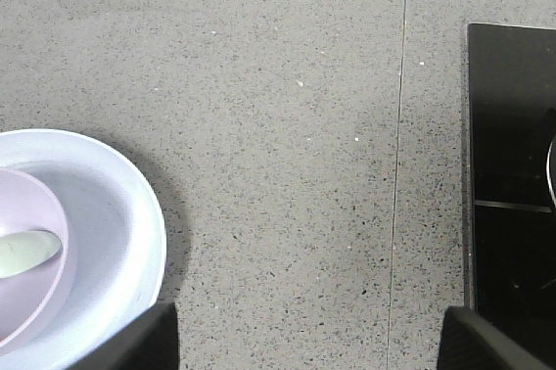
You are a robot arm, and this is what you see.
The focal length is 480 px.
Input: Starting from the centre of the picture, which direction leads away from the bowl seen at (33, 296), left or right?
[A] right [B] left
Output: A
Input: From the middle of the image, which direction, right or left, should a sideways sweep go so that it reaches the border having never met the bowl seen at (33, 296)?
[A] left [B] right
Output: B
